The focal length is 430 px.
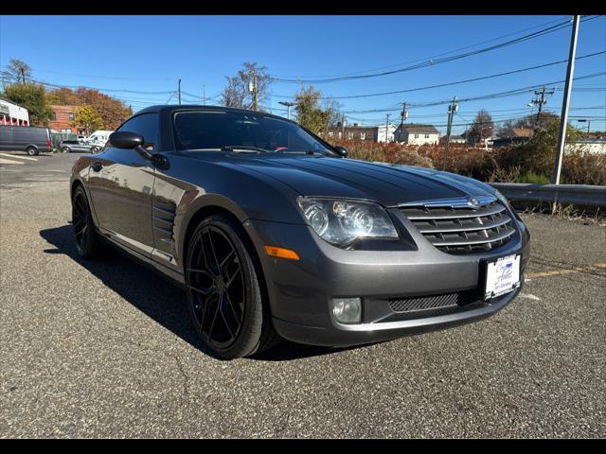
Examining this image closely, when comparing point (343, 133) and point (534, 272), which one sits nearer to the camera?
point (534, 272)

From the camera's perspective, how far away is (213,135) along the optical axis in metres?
2.99

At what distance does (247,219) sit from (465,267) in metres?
1.01

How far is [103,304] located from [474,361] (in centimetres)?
243

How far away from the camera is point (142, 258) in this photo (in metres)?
2.90

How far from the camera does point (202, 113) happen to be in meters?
3.18

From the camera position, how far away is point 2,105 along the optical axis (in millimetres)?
39500

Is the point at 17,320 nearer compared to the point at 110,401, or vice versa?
the point at 110,401

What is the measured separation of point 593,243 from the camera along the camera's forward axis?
5.34 metres

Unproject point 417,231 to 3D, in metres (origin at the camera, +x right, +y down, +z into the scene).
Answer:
(0.51, 0.02, 1.90)

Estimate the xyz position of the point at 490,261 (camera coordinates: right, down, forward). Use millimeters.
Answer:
(880, 163, 2004)

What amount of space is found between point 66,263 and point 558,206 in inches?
289

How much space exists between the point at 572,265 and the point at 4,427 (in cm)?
475

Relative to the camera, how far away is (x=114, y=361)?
2209mm

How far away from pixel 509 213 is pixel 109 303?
8.86 ft

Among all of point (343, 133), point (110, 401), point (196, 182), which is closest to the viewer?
point (110, 401)

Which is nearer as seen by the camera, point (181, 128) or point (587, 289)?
point (181, 128)

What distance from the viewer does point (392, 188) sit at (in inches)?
81.9

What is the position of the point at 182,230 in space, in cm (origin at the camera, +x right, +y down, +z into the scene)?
(-68, 2, 241)

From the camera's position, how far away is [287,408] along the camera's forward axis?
186 cm

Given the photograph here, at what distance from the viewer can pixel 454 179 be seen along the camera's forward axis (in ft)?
8.48

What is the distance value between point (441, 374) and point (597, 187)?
614 centimetres

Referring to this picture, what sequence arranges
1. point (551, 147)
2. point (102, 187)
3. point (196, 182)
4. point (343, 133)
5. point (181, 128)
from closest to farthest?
point (196, 182), point (181, 128), point (102, 187), point (551, 147), point (343, 133)
